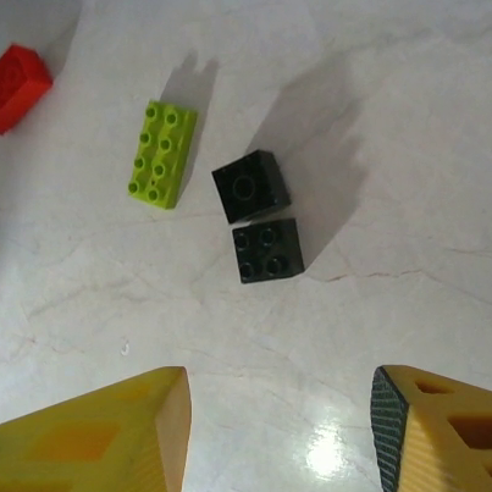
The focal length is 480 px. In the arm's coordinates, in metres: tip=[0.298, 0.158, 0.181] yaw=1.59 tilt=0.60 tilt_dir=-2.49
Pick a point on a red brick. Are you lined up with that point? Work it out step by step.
Red brick: at (6, 88)
Going straight down, the gripper lands at: (403, 281)
Error right in the image ≈ -0.269 m
Error up in the image ≈ 0.128 m
Image right, in the arm's axes = (cos(yaw), sin(yaw)) = (cos(1.59), sin(1.59)) = (-0.019, 1.000)
Image up, in the arm's axes = (-sin(yaw), cos(yaw)) = (-1.000, -0.019)
Move = error right × image right + error up × image up = -0.269 × (-0.019, 1.000) + 0.128 × (-1.000, -0.019) = (-0.123, -0.271) m
Target = tip + move = (0.298, 0.158) + (-0.123, -0.271) = (0.175, -0.113) m
Distance to move = √((-0.123)² + (-0.271)²) = 0.298 m
Lined up (within 0.02 m)? 0.298 ≥ 0.02, so no
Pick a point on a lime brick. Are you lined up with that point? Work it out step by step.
Lime brick: at (164, 151)
Going straight down, the gripper lands at: (403, 281)
Error right in the image ≈ -0.139 m
Error up in the image ≈ 0.075 m
Image right, in the arm's axes = (cos(yaw), sin(yaw)) = (cos(1.59), sin(1.59)) = (-0.019, 1.000)
Image up, in the arm's axes = (-sin(yaw), cos(yaw)) = (-1.000, -0.019)
Move = error right × image right + error up × image up = -0.139 × (-0.019, 1.000) + 0.075 × (-1.000, -0.019) = (-0.072, -0.140) m
Target = tip + move = (0.298, 0.158) + (-0.072, -0.140) = (0.226, 0.018) m
Distance to move = √((-0.072)² + (-0.140)²) = 0.157 m
Lined up (within 0.02 m)? 0.157 ≥ 0.02, so no
